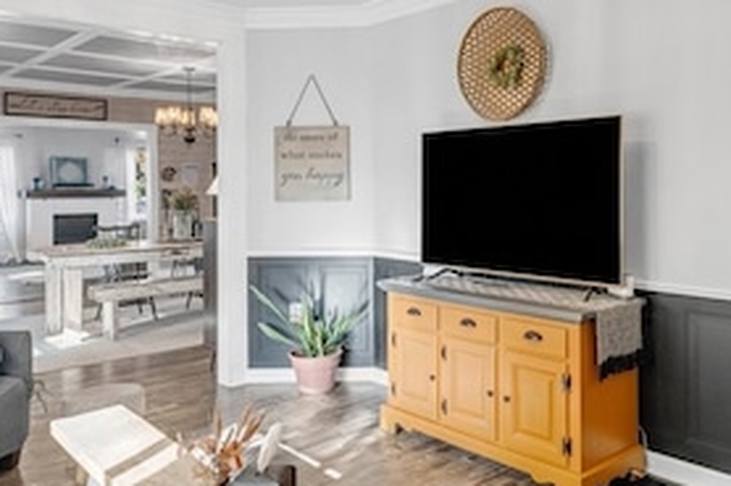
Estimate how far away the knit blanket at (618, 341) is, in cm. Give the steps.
Edge pixels: (618, 298), (618, 372)
Real size ≈ 32.5 cm
Size in pixels = 372 - 298 = 74 px
Focal length ≈ 710 px
Distance from the camera = focal length * real size / size in pixels = 710 * 32.5 / 74 = 311.8 cm
